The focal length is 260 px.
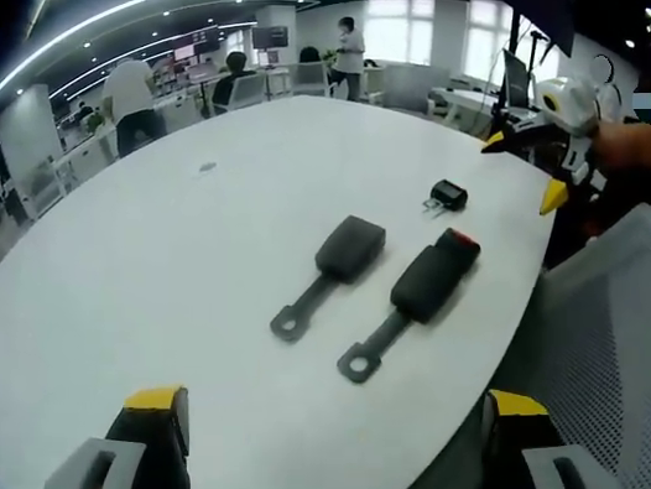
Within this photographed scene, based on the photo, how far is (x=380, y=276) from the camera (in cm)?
26.7

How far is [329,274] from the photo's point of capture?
259mm

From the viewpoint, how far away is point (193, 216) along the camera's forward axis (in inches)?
13.89

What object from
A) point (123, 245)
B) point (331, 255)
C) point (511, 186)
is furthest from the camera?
point (511, 186)

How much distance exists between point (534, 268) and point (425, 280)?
195 mm

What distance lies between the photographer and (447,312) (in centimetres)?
23.2

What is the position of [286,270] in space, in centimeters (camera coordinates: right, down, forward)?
(-4.1, 2.7, 27.7)

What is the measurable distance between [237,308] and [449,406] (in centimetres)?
21.1

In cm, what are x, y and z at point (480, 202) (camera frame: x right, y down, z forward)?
(25.8, -7.5, 38.2)

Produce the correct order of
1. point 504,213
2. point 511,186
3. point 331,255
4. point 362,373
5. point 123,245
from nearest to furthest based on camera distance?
point 362,373 → point 331,255 → point 123,245 → point 504,213 → point 511,186

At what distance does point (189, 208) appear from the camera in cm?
36.8

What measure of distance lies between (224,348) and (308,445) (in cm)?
11.0

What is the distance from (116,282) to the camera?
10.07 inches

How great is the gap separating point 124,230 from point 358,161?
428mm

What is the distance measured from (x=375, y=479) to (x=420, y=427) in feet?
0.175

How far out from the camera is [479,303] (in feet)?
0.781

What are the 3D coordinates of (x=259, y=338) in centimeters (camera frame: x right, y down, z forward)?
(-5.9, 8.2, 21.6)

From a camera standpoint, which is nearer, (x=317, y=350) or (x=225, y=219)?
(x=317, y=350)

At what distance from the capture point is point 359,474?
0.428ft

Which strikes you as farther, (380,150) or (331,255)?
(380,150)

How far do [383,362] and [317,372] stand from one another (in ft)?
0.181

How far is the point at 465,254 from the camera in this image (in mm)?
256

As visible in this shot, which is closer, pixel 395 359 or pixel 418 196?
pixel 395 359
